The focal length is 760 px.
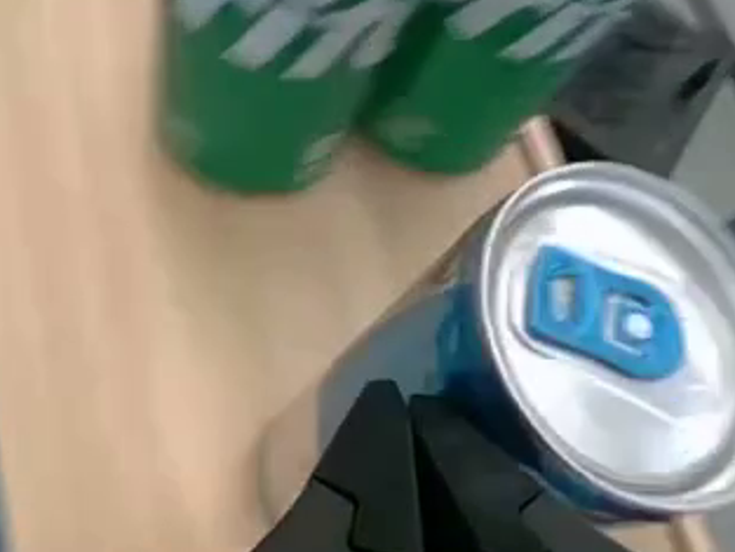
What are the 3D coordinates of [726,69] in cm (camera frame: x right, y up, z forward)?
(38.3, 22.1, 83.1)

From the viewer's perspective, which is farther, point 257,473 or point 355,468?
point 257,473

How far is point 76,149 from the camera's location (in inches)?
9.38

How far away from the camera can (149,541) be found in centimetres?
20.0

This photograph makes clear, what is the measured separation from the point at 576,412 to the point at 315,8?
0.340 ft

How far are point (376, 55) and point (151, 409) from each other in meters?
0.12

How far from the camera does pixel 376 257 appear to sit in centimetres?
25.7

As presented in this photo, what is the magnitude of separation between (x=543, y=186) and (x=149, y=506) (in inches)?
5.73

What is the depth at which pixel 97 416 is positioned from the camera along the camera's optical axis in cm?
20.9

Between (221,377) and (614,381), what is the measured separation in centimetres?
14.2

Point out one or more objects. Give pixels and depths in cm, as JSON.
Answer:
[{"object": "green cans", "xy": [287, 12], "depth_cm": 16.4}]

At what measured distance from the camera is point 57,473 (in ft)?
0.66

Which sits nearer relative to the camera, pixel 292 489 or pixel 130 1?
pixel 292 489

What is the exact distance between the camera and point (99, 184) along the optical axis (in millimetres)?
236

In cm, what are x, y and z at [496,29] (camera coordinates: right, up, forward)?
(3.3, 6.3, 19.7)

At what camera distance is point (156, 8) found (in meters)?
0.27

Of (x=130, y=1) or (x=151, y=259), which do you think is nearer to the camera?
(x=151, y=259)

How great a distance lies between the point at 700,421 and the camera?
4.27 inches
